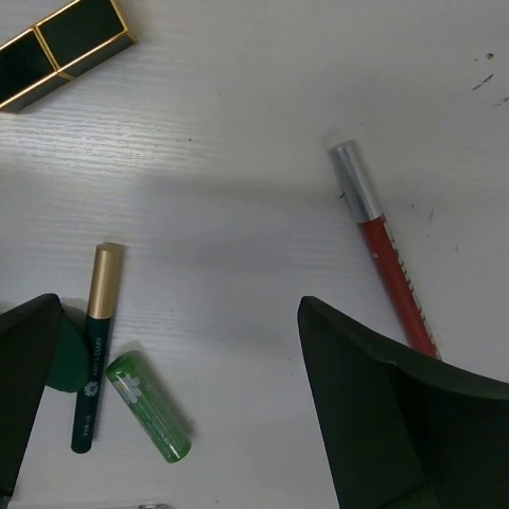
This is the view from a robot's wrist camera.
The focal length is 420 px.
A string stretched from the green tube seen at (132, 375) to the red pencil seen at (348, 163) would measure 16 cm.
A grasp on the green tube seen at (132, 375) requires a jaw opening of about 2 cm.
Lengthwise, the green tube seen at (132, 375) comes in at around 7 cm.
